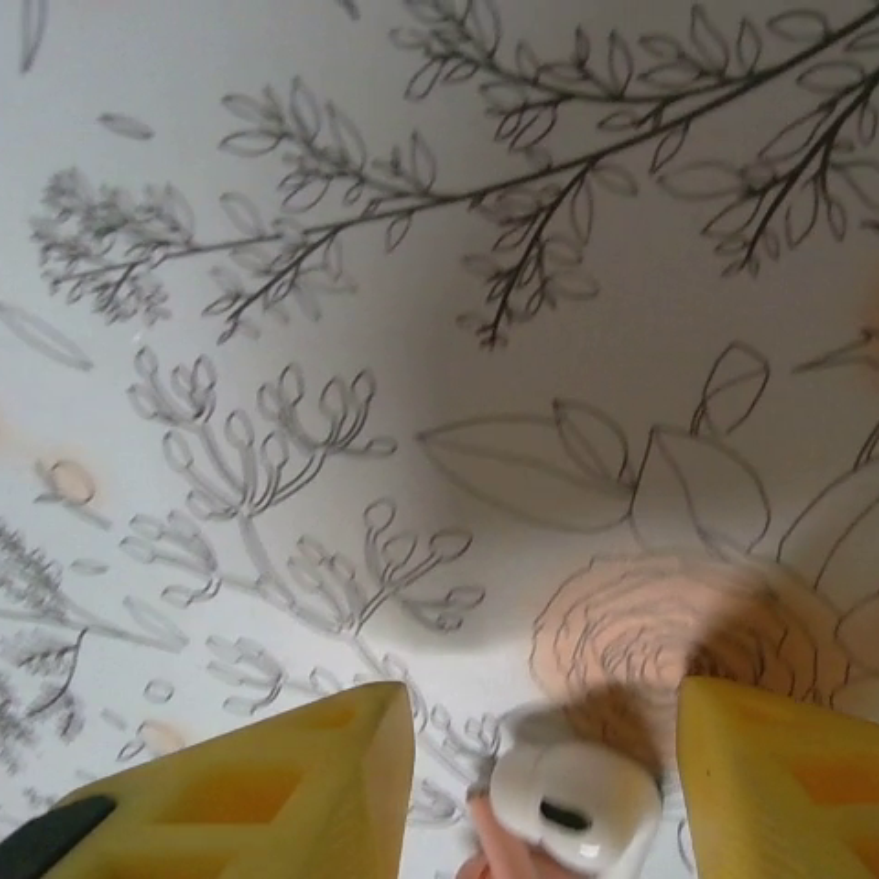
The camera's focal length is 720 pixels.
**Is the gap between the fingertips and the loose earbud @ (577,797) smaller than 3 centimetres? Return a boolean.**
true

